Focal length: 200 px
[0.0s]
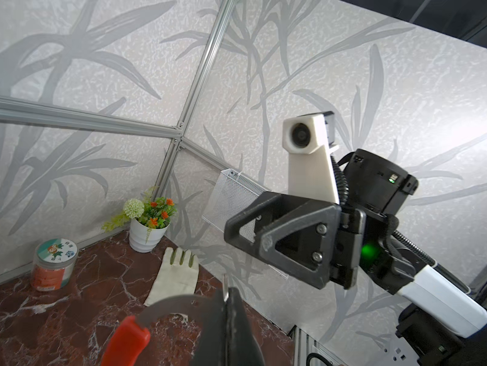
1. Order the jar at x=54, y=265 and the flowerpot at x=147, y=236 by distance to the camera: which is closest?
the jar
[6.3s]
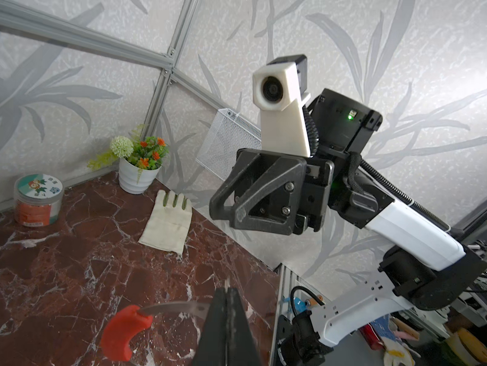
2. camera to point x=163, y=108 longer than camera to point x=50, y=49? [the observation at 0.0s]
yep
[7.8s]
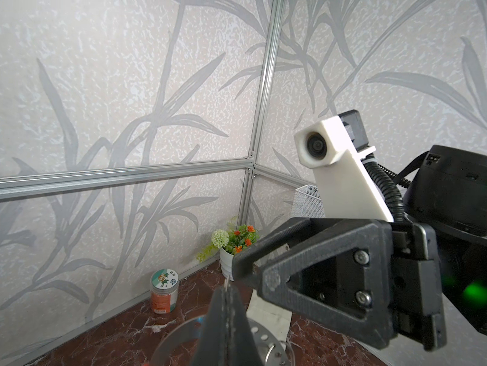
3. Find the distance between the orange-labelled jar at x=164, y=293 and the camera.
56.2 cm
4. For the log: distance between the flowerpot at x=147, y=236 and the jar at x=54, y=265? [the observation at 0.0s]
24.8 cm
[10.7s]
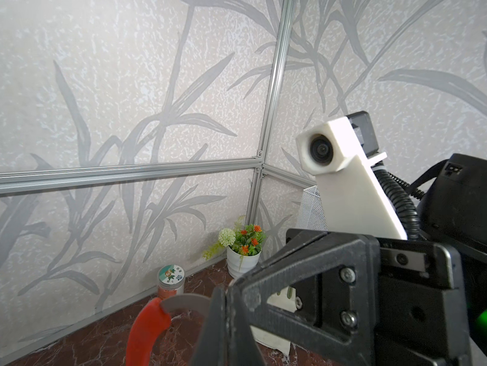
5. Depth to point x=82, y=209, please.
46.3 cm
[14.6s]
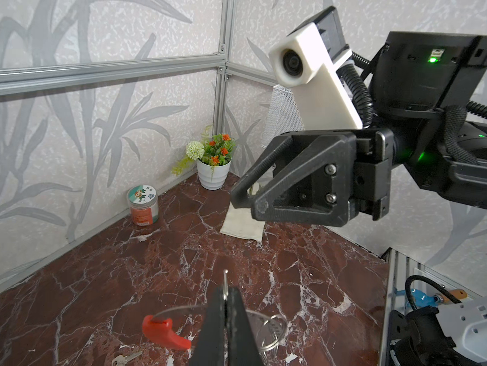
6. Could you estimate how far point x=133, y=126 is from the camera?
56.5 cm
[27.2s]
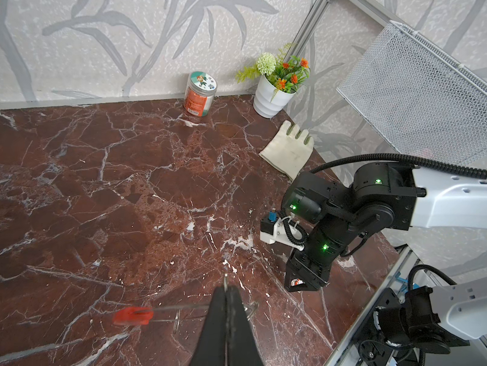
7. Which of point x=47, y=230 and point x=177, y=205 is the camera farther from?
point x=177, y=205
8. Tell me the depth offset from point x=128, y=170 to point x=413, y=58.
14.4 cm
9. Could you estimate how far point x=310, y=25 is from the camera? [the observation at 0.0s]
65.6 cm
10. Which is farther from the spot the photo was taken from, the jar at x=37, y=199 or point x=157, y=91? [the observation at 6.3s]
point x=157, y=91
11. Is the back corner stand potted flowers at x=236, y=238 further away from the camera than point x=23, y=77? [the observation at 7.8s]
yep
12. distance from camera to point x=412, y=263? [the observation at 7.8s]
12.5 cm
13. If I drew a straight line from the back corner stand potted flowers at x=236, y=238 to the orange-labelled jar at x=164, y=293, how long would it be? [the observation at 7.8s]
28.5 cm
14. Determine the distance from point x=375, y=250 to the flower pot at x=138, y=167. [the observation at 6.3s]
83.1 cm
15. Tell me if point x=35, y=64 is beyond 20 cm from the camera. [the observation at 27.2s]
yep
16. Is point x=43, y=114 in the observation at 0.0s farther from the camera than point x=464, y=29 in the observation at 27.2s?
nope
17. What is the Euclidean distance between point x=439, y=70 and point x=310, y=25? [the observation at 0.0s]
36.5 cm
